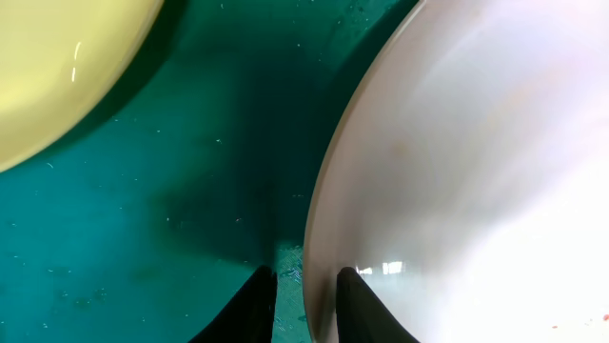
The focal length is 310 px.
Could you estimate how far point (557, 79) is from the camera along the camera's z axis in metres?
0.083

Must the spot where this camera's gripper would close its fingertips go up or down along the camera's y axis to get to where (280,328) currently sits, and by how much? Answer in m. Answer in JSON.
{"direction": "down", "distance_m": 0.022}

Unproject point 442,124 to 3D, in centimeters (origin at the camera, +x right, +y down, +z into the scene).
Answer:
(3.8, -1.3, 8.5)

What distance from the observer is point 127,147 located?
9.1cm

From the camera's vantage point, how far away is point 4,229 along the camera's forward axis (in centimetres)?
9.9

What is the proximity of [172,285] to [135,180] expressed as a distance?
0.125 feet

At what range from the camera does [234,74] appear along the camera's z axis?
8.6cm

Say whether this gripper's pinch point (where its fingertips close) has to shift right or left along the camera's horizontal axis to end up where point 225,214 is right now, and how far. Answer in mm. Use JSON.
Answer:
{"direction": "left", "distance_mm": 25}

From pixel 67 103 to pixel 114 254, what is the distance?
0.166 feet

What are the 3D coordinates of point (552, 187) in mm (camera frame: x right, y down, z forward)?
(75, 4, 93)

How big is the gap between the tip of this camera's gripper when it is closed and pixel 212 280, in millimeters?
32

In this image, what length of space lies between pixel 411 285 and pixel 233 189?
6.4 centimetres

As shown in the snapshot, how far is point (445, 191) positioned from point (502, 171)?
0.018m

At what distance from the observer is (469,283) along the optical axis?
0.101 metres

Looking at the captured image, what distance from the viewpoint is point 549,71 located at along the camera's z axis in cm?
8.2

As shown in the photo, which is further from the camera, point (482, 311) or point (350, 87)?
point (482, 311)

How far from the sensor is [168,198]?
0.096 m

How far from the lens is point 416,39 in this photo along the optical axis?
3.03 inches

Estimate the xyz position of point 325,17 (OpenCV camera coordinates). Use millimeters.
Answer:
(5, -41, 82)

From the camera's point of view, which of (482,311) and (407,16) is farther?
(482,311)

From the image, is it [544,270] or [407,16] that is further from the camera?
[544,270]

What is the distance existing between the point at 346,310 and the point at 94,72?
3.43 inches

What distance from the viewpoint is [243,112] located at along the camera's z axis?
88 millimetres

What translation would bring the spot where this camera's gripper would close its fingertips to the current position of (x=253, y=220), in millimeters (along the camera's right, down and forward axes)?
(-16, -19, 3)

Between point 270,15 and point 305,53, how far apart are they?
13mm
